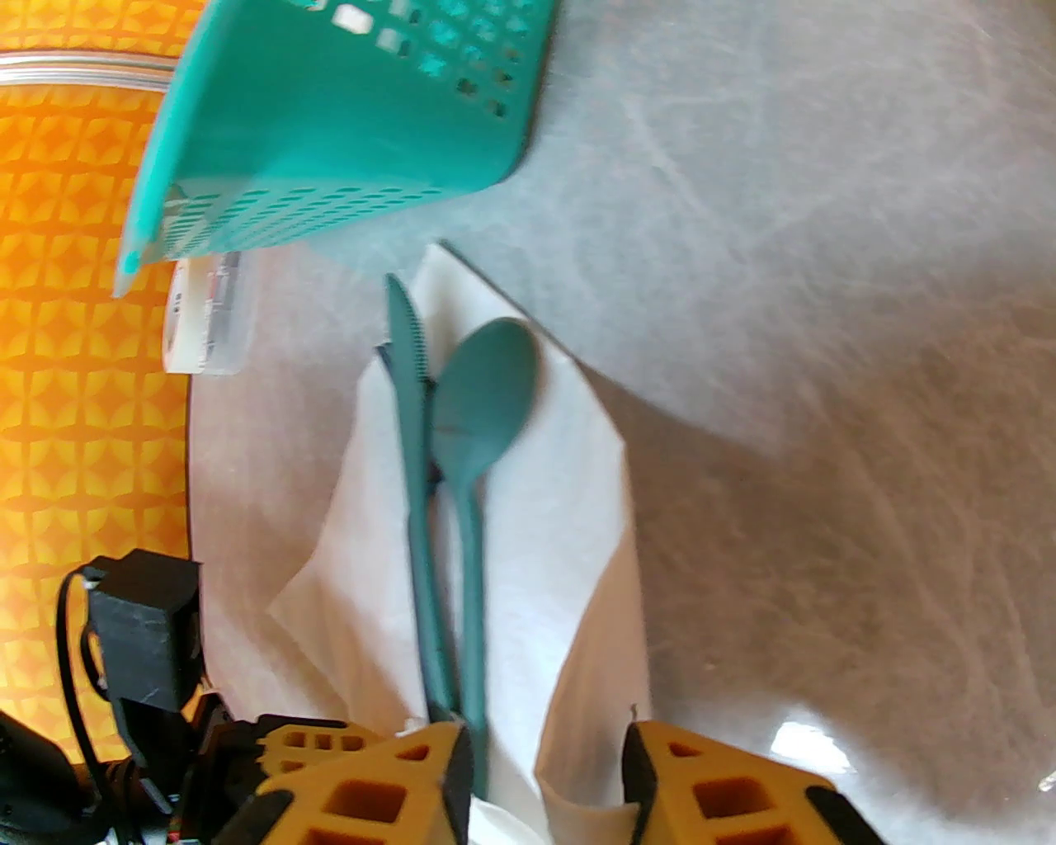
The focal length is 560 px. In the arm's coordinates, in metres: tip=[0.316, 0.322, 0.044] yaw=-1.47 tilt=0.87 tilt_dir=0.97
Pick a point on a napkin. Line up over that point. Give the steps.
Napkin: pixel (332, 614)
Spot straight below the gripper: (663, 669)
Gap right in the image ≈ -0.165 m
Gap up in the image ≈ -0.018 m, after correcting for the viewing angle (in raw pixels, the point is above the landing spot)
Image right, in the arm's axes = (cos(yaw), sin(yaw)) = (cos(-1.47), sin(-1.47)) = (0.101, -0.995)
Image up, in the arm's axes = (-sin(yaw), cos(yaw)) = (0.995, 0.101)
Move = gap right · image right + gap up · image up = -0.165 · (0.101, -0.995) + (-0.018) · (0.995, 0.101) = (-0.035, 0.162) m
Target = tip + move = (0.316, 0.322) + (-0.035, 0.162) = (0.281, 0.484) m
Length of the move = √((-0.035)² + 0.162²) = 0.166 m
Lined up already (within 0.02 m)? 0.166 ≥ 0.02, so no
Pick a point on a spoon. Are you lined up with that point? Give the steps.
Spoon: pixel (485, 389)
Spot straight below the gripper: (663, 669)
Gap right in the image ≈ -0.045 m
Gap up in the image ≈ 0.068 m
Image right, in the arm's axes = (cos(yaw), sin(yaw)) = (cos(-1.47), sin(-1.47)) = (0.101, -0.995)
Image up, in the arm's axes = (-sin(yaw), cos(yaw)) = (0.995, 0.101)
Move = gap right · image right + gap up · image up = -0.045 · (0.101, -0.995) + 0.068 · (0.995, 0.101) = (0.063, 0.052) m
Target = tip + move = (0.316, 0.322) + (0.063, 0.052) = (0.379, 0.374) m
Length of the move = √(0.063² + 0.052²) = 0.082 m
Lined up (within 0.02 m)? 0.082 ≥ 0.02, so no
